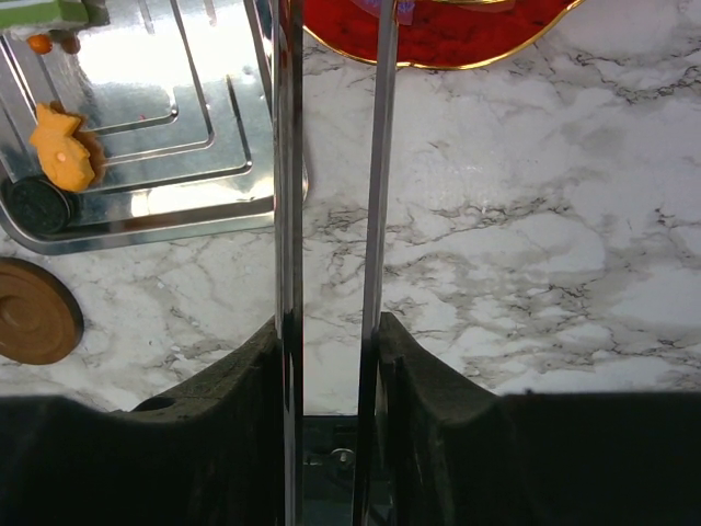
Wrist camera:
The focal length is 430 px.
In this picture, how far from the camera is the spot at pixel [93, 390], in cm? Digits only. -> 43.7
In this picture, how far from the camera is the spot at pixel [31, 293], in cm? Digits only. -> 37.7
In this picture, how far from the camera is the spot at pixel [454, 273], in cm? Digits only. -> 34.9
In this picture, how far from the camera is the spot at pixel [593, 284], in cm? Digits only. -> 34.4
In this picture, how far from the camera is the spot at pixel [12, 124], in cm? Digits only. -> 32.0
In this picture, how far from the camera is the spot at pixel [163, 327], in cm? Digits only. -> 39.4
